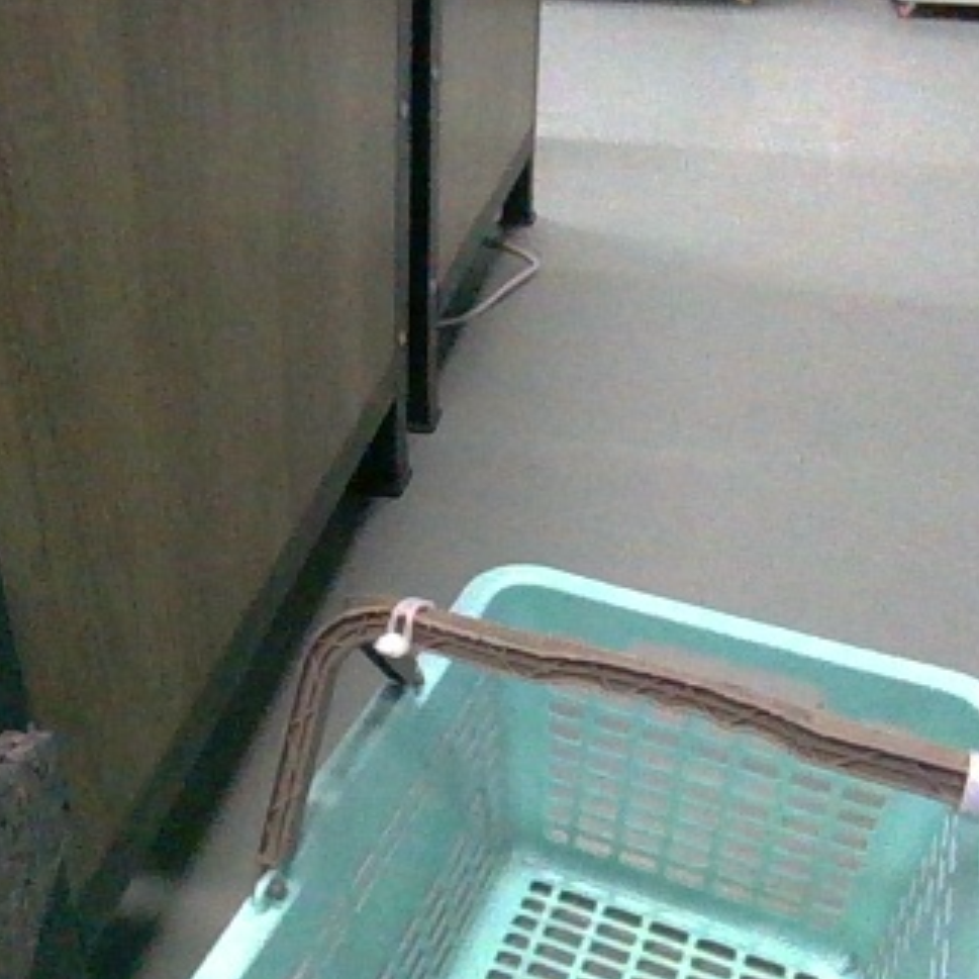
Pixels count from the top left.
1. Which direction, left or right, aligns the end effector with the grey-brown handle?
right
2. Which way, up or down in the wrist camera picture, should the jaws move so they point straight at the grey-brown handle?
down
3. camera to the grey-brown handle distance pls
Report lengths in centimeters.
approx. 39.0 cm
